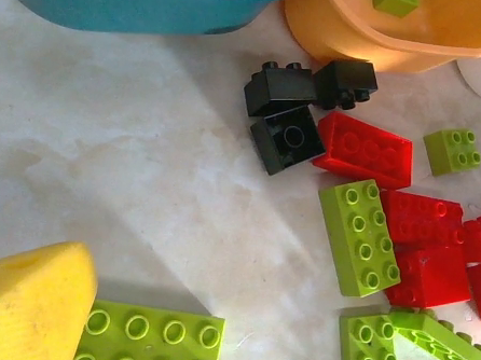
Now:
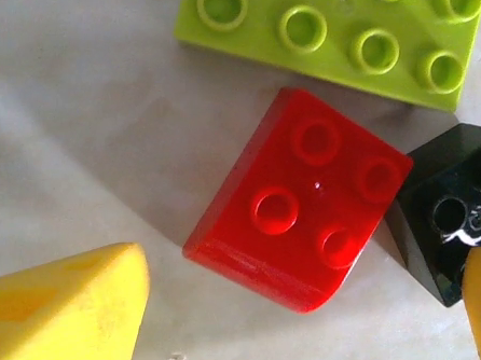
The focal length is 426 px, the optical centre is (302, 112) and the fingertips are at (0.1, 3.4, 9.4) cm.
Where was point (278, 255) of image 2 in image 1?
out of view
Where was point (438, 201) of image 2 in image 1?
out of view
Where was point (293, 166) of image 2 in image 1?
out of view
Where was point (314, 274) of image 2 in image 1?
out of view
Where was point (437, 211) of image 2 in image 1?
out of view
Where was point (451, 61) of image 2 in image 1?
out of view
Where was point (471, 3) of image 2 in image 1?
[215, 337]
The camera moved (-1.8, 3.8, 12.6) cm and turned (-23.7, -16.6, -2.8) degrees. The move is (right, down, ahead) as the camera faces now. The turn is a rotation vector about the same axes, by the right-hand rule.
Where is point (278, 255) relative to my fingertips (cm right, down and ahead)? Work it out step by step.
In image 1: out of view, so can't triangulate
Depth: about 8.9 cm
Right of the camera = (x - centre x) * depth / focal length = (278 - 302) * 8.9 / 426 = -0.5 cm
Down from the camera = (y - centre y) * depth / focal length = (255 - 112) * 8.9 / 426 = 3.0 cm
From the fingertips = (right, down, depth) - fingertips = (-0.5, 3.0, 8.9) - (0.1, 3.4, 9.4) = (-0.6, -0.4, -0.5) cm
Is that point where the fingertips would close? yes
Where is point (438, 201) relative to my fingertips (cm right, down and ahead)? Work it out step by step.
In image 1: out of view, so can't triangulate
Depth: about 9.4 cm
Right of the camera = (x - centre x) * depth / focal length = (438 - 302) * 9.4 / 426 = 3.0 cm
Down from the camera = (y - centre y) * depth / focal length = (201 - 112) * 9.4 / 426 = 2.0 cm
From the fingertips = (right, down, depth) - fingertips = (3.0, 2.0, 9.4) - (0.1, 3.4, 9.4) = (2.9, -1.4, 0.0) cm
Is that point where the fingertips would close? maybe
